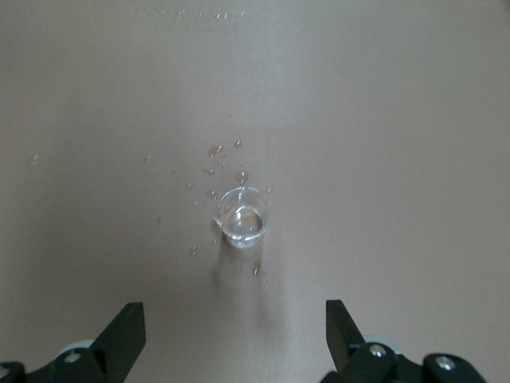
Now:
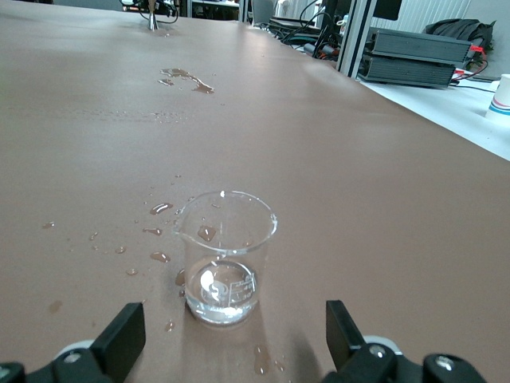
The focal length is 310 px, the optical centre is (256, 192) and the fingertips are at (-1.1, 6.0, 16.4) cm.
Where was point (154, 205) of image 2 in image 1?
[210, 147]
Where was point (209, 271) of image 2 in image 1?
[238, 212]
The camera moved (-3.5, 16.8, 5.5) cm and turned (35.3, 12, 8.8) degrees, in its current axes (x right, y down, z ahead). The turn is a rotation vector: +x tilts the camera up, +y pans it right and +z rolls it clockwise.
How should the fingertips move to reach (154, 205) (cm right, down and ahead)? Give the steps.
In image 1: (210, 147)
Lens distortion: small
With the camera's turn undone = (210, 147) rotated by (-35.3, -12, -8.8) degrees = (137, 370)
Parallax in y = 370 - 205 = 165 px
Pixels from centre = 370 - 192 = 178 px
Depth = (focal length * move down - pixels from centre * move ahead) / parallax = (310 * 16.8 - 178 * 5.5) / 165 = (5208 - 979) / 165 = 4229 / 165 = 25.6 cm
Right of the camera = (x - centre x) * depth / focal length = (154 - 256) * 25.6 / 310 = -8.4 cm
Down from the camera = (y - centre y) * depth / focal length = (205 - 192) * 25.6 / 310 = 1.1 cm
Offset = (right, down, depth) - fingertips = (-8.4, 1.1, 25.6) - (-1.1, 6.0, 16.4) = (-7.3, -4.9, 9.2) cm
Between the fingers? no
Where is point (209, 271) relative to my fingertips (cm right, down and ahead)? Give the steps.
In image 1: (238, 212)
Lens distortion: small
With the camera's turn undone = (238, 212) rotated by (-35.3, -12, -8.8) degrees = (176, 459)
Parallax in y = 459 - 271 = 188 px
Pixels from centre = 459 - 192 = 267 px
Depth = (focal length * move down - pixels from centre * move ahead) / parallax = (310 * 16.8 - 267 * 5.5) / 188 = (5208 - 1468.5) / 188 = 3739.5 / 188 = 19.9 cm
Right of the camera = (x - centre x) * depth / focal length = (209 - 256) * 19.9 / 310 = -3.0 cm
Down from the camera = (y - centre y) * depth / focal length = (271 - 192) * 19.9 / 310 = 5.1 cm
Offset = (right, down, depth) - fingertips = (-3.0, 5.1, 19.9) - (-1.1, 6.0, 16.4) = (-1.9, -0.9, 3.5) cm
Between the fingers? no
